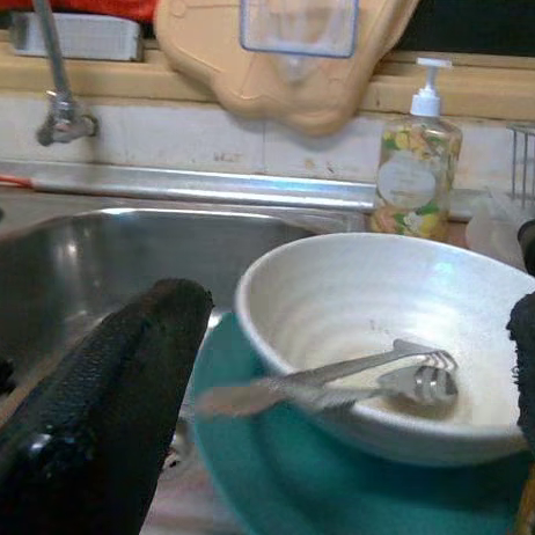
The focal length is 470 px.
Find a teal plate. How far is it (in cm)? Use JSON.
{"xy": [290, 477], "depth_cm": 18.6}
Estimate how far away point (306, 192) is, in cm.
58.3
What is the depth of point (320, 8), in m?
0.500
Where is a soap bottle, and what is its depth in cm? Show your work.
Position in the image: (420, 146)
Edge pixels: (381, 141), (459, 153)
Size in the image = √((459 − 381)² + (153 − 141)²) = 79 px
Actual size ≈ 7.8 cm
Depth = focal length × actual size / size in the image = 470 × 7.8 / 79 = 46.4 cm
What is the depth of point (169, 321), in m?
0.081
